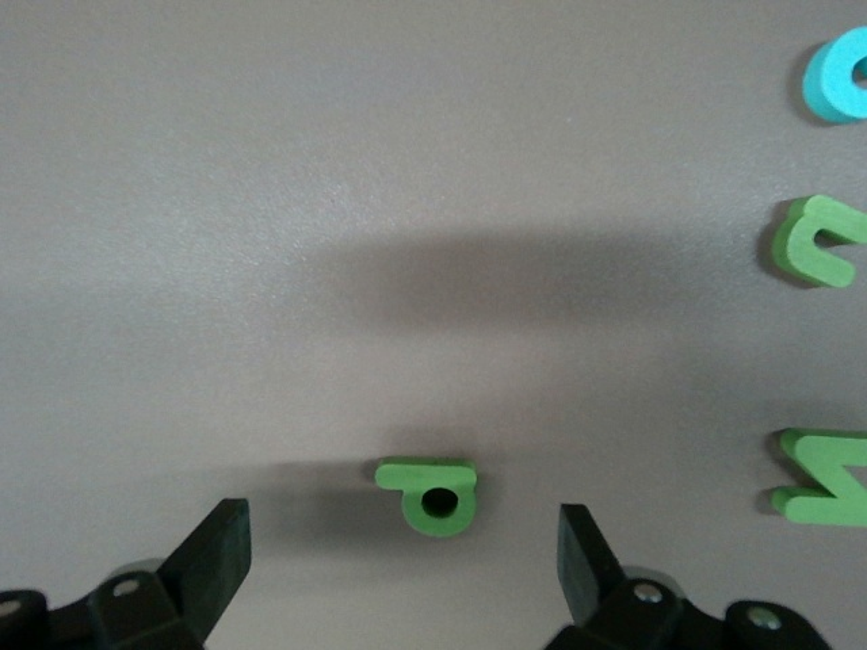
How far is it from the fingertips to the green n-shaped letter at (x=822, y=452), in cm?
The fingertips are 13.6 centimetres from the green n-shaped letter at (x=822, y=452).
